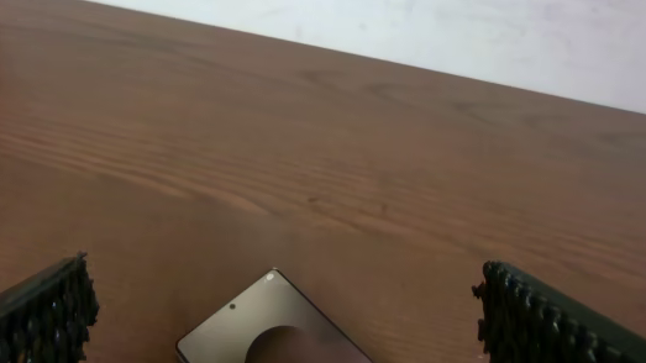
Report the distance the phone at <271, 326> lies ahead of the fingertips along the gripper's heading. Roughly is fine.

0.09 meters.

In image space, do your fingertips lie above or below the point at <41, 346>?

Above.

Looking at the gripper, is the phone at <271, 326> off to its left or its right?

Left.

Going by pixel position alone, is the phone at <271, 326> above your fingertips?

No.

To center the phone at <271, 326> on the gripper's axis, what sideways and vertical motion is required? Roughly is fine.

Left by 0.01 meters, then down by 0.13 meters.

